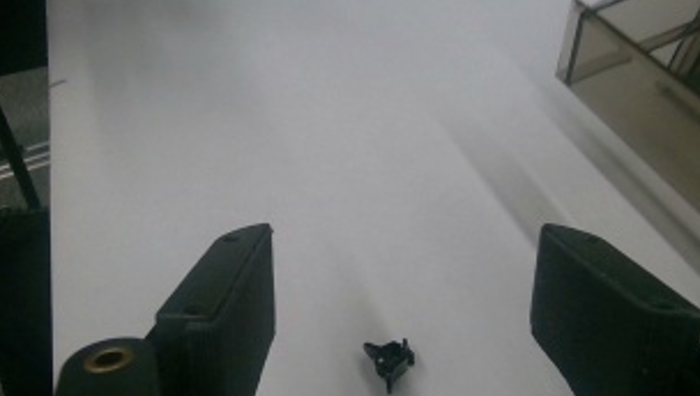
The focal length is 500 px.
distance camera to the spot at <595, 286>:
8 centimetres
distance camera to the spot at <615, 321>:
7 centimetres
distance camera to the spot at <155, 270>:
18 centimetres
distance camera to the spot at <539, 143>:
21 centimetres
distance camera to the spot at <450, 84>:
24 centimetres
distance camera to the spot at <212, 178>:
21 centimetres
